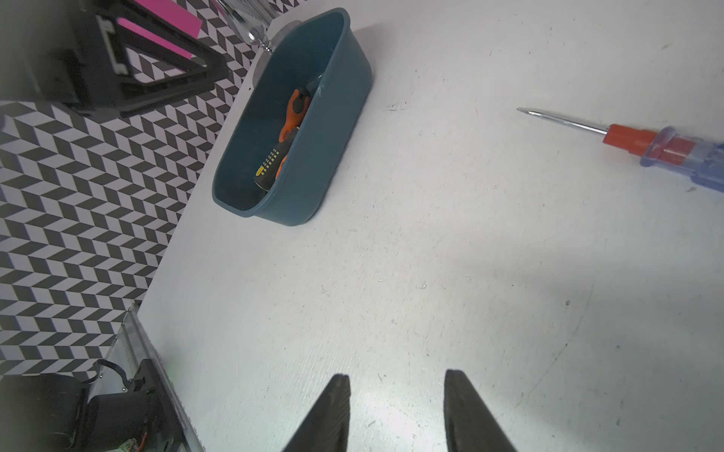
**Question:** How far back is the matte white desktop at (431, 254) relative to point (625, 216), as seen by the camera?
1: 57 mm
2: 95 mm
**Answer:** 1

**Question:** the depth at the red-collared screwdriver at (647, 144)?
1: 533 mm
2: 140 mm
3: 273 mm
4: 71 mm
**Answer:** 2

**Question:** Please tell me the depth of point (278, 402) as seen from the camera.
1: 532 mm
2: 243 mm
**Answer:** 2

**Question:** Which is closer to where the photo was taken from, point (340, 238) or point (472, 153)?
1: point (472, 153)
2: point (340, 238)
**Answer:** 1

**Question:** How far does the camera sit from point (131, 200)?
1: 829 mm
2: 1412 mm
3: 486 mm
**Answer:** 3

